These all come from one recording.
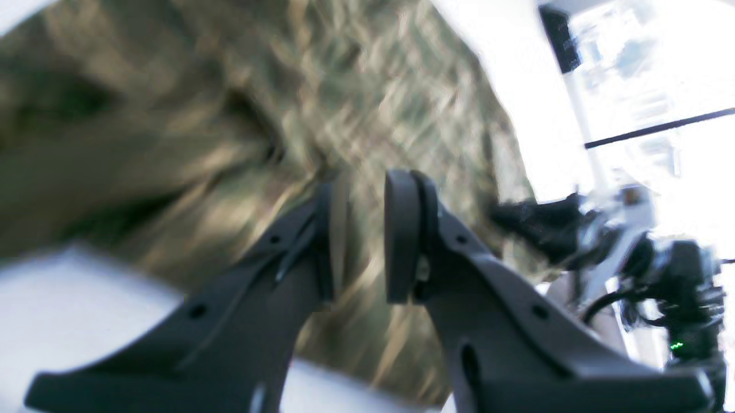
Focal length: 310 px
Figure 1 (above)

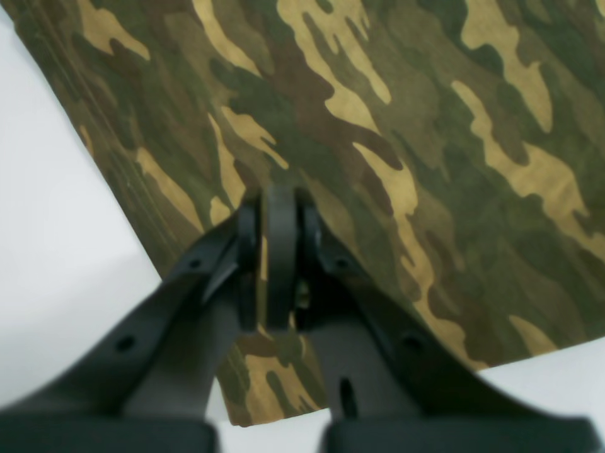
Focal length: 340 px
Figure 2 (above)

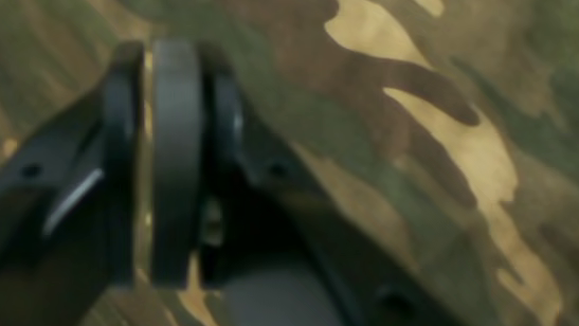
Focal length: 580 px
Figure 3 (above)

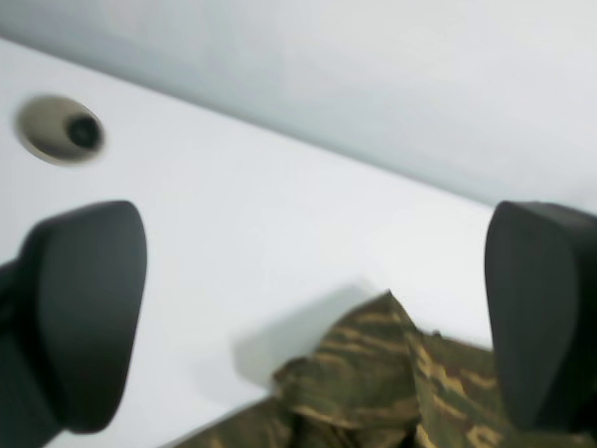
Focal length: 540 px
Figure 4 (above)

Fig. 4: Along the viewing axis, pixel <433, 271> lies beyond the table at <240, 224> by 3.0 inches.
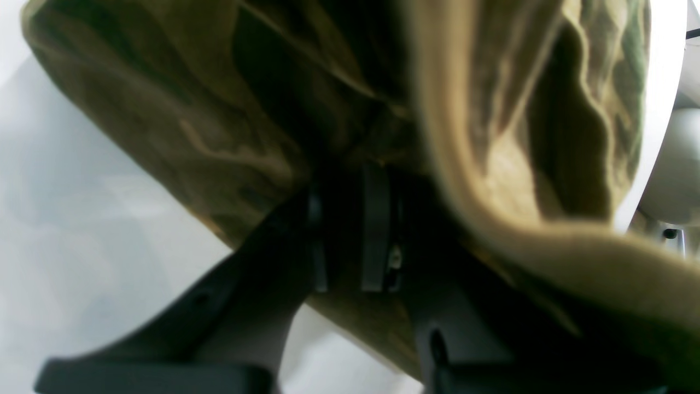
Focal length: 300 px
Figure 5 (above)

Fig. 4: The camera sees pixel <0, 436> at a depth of 2.9 inches.
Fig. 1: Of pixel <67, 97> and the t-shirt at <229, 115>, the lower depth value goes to pixel <67, 97>.
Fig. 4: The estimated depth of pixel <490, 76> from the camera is 23.8 inches.
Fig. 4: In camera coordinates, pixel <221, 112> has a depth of 24.6 inches.
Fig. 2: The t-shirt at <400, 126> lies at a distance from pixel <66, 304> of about 8.7 inches.
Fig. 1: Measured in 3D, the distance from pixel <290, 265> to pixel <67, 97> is 6.3 inches.
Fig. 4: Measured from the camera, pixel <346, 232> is 21.7 inches away.
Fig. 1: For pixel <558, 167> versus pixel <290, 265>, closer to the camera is pixel <290, 265>.
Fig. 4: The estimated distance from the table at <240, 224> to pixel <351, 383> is 7.1 inches.
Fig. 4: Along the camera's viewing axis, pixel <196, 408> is 15.3 inches out.
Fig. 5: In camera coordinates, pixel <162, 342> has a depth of 2.0 inches.
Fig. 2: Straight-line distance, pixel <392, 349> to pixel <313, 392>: 5.4 inches.
